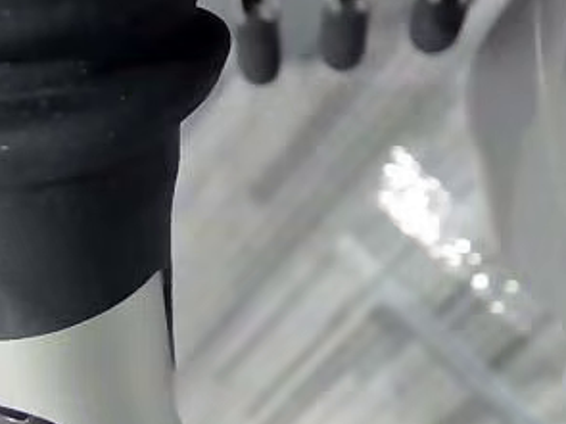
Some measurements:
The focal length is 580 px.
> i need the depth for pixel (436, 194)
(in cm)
61.6 cm from the camera.
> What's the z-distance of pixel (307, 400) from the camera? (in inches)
28.3 in.
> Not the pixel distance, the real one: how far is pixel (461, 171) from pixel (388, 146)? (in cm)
My estimate is 8.1 cm.
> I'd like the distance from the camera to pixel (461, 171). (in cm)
Roughly 60.2 cm from the viewpoint.
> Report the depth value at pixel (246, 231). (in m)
Somewhere near 0.710 m.
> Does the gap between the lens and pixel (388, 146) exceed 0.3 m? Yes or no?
Yes
